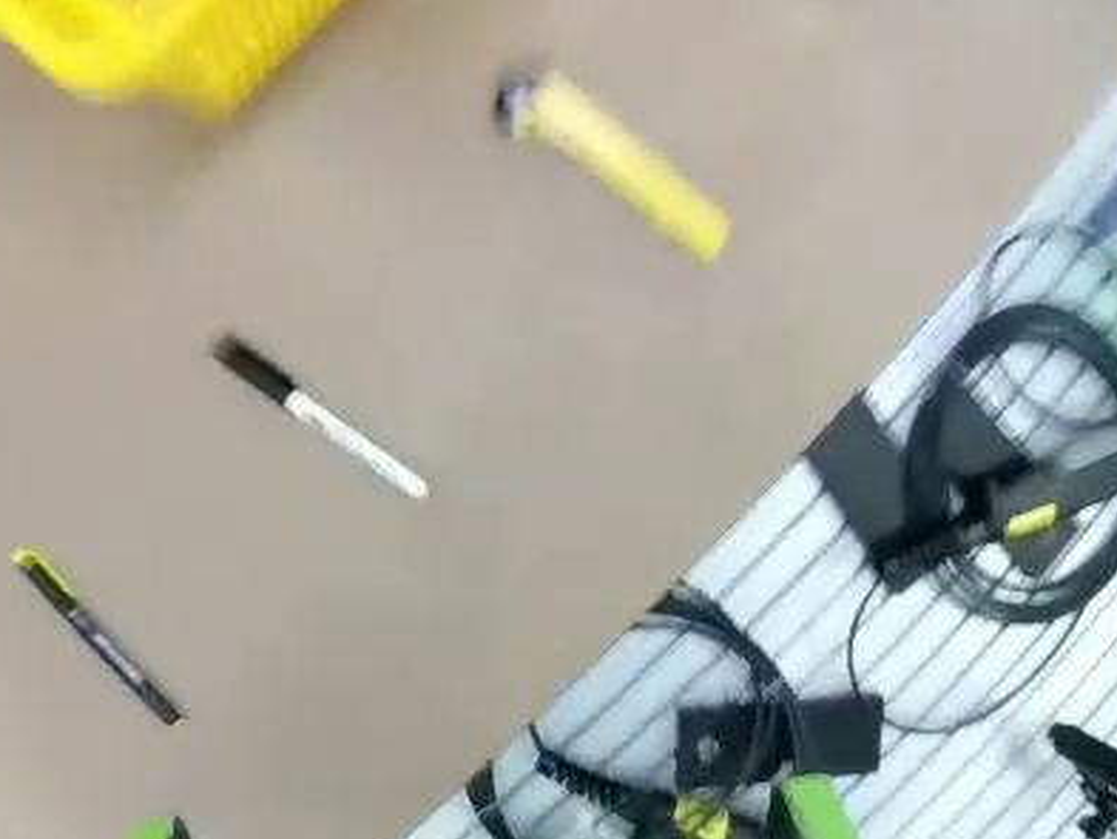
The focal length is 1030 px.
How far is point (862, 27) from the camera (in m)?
0.500
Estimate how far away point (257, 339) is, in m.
0.535
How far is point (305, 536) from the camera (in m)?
0.548
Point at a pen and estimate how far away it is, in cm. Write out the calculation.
Pixel: (29, 561)
Endpoints: (22, 551), (173, 724)
Size in the image = √((173 - 22)² + (724 - 551)²) = 230 px
Actual size ≈ 13.2 cm
Distance = focal length × actual size / size in the image = 1030 × 13.2 / 230 = 59.1 cm
